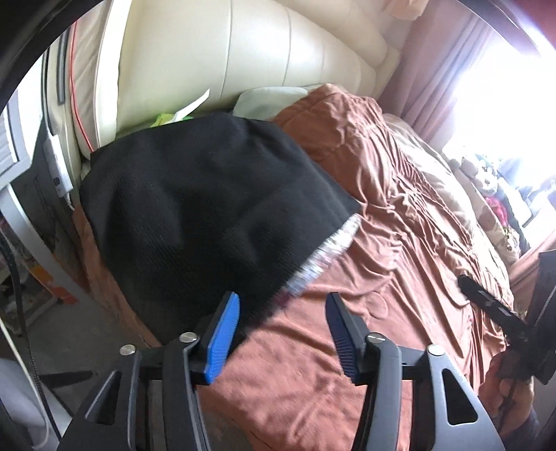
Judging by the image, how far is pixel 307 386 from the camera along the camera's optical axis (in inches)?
7.95

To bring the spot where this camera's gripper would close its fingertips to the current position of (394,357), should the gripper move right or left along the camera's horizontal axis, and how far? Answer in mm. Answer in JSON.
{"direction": "right", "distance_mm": 38}

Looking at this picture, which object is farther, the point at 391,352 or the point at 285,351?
the point at 285,351

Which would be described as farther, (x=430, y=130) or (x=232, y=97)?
(x=430, y=130)

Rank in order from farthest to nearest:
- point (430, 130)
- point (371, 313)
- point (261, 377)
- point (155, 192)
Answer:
point (430, 130)
point (371, 313)
point (261, 377)
point (155, 192)

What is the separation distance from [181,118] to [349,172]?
0.336 meters

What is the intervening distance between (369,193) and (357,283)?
23.2 centimetres

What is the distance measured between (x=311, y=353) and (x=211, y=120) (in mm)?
324

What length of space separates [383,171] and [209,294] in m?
0.521

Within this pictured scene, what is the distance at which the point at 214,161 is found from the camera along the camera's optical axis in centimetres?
20.6

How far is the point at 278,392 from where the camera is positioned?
186mm

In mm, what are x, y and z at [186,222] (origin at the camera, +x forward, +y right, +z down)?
(158, -73, -14)

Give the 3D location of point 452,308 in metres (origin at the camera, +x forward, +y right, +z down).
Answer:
(0.418, 0.473, 0.185)

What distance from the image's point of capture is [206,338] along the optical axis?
7.2 cm

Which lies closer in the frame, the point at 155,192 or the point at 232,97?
the point at 155,192

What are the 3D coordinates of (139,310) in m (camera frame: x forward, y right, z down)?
(0.121, -0.098, 0.049)

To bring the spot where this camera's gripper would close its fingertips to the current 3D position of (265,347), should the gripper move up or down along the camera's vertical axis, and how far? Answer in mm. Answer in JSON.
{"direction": "down", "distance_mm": 84}

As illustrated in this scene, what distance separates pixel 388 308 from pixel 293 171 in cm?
27.9

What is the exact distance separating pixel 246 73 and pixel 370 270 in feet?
1.717

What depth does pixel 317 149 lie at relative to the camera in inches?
16.07

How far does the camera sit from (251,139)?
0.854 feet

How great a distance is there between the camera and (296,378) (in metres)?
0.204

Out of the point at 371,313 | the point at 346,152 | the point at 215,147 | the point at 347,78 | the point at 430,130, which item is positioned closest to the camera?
the point at 215,147

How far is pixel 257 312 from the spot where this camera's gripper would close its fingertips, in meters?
0.017

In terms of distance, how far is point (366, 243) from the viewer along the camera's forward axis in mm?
392

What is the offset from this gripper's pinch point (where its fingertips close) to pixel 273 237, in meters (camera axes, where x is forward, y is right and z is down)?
(0.033, -0.004, -0.037)

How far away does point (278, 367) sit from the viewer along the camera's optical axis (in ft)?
0.673
